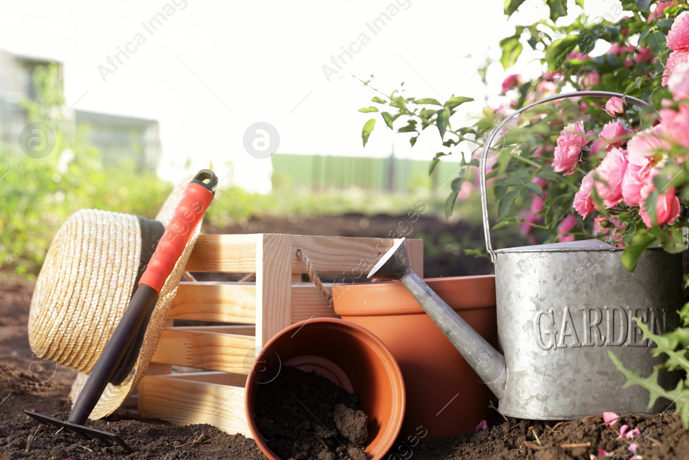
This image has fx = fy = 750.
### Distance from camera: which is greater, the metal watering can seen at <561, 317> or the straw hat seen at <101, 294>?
It would be the straw hat.

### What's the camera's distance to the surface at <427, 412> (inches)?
The camera is 33.3 inches from the surface at <427, 412>.

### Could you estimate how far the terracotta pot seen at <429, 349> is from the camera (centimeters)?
It's roughly 84.9 centimeters from the lens.

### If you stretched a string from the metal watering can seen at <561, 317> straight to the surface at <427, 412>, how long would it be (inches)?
Roughly 7.6 inches.

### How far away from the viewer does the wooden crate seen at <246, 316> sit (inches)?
I'd estimate 36.6 inches.

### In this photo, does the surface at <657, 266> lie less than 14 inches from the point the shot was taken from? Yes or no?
no

